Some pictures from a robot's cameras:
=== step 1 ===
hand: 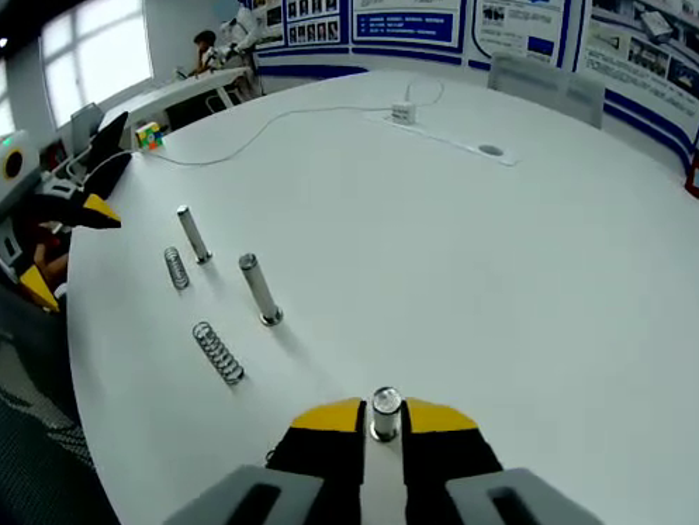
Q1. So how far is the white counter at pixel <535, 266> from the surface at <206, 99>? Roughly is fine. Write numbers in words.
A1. Two hundred fifty-two centimetres.

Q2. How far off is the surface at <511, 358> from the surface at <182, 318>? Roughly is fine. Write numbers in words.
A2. Twenty-five centimetres.

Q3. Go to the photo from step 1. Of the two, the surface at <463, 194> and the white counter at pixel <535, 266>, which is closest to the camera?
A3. The white counter at pixel <535, 266>.

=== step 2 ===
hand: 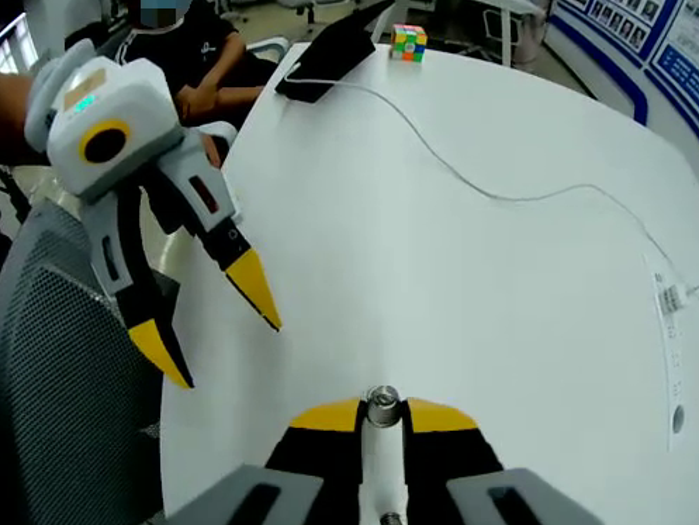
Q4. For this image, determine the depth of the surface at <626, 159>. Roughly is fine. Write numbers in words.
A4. Thirty-five centimetres.

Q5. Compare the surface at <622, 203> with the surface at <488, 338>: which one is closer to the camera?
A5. The surface at <488, 338>.

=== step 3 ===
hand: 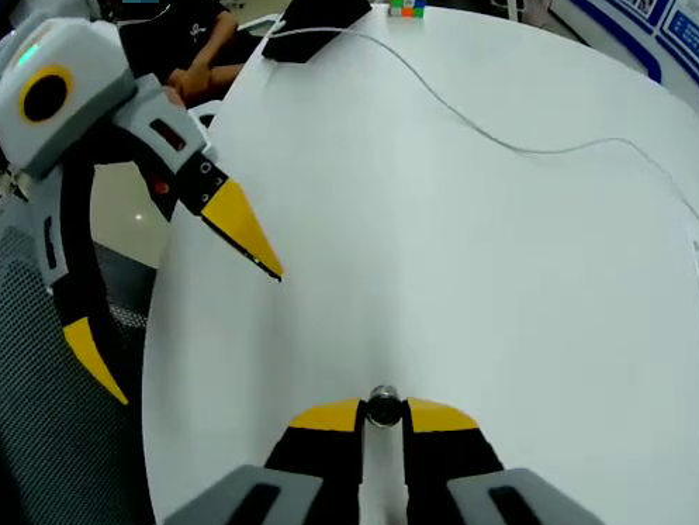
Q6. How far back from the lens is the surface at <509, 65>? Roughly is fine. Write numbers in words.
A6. Twenty-nine centimetres.

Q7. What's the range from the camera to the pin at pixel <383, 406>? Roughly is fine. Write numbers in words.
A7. Eleven centimetres.

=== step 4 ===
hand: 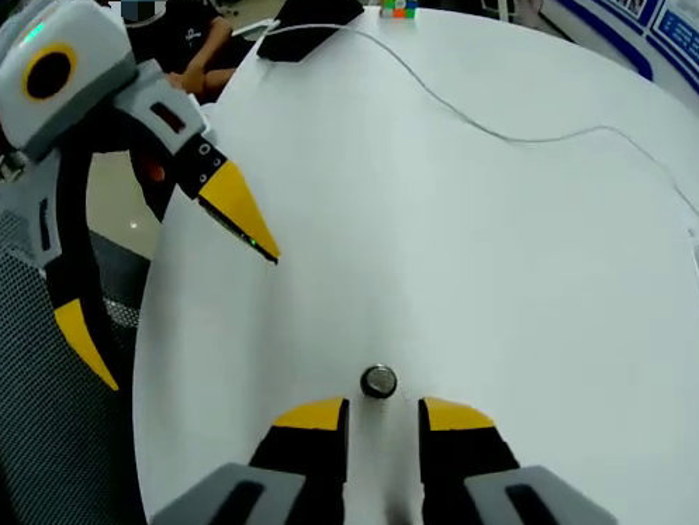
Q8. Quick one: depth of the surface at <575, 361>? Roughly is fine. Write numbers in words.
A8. Fifteen centimetres.

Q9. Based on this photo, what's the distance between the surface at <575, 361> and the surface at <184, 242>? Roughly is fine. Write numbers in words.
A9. Thirty-one centimetres.

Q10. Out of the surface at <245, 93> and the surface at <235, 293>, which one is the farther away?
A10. The surface at <245, 93>.

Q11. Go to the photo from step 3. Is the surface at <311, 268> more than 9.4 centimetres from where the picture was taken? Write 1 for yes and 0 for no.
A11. 1

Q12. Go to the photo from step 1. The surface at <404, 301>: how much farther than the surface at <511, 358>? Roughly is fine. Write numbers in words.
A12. Four centimetres.

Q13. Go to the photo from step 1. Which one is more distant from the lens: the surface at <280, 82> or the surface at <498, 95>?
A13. The surface at <280, 82>.

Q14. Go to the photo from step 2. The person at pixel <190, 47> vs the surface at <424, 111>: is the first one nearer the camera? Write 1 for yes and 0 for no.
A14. 0

